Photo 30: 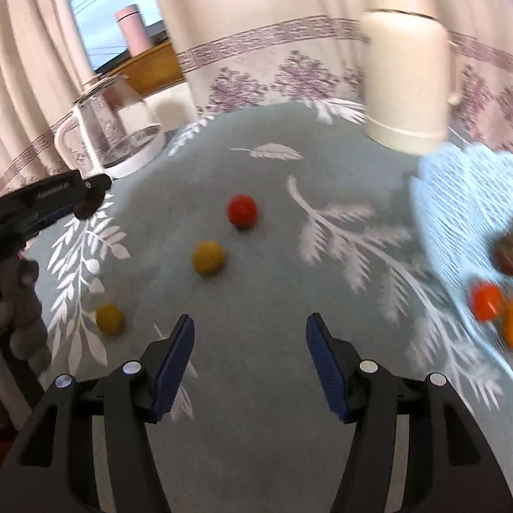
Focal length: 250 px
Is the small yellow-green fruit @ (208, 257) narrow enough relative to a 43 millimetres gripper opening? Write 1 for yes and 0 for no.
1

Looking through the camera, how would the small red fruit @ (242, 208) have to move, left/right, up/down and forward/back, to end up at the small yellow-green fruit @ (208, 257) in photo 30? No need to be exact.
left 26 millimetres, down 42 millimetres and back 19 millimetres

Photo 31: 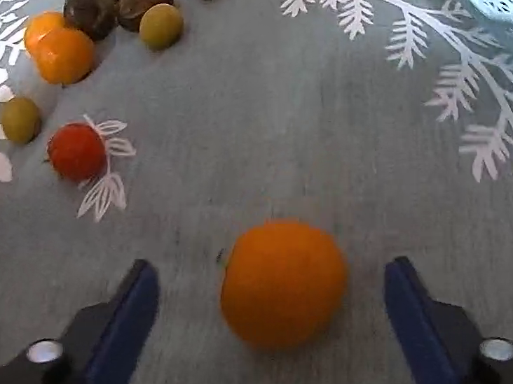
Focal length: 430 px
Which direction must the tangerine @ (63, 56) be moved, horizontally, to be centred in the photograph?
right

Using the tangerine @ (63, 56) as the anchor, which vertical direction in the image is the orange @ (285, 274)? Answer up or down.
down

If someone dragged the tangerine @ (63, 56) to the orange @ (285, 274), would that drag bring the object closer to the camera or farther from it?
closer

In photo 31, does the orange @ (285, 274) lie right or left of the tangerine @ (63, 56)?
right

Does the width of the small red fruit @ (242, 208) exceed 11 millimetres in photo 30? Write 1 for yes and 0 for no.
1

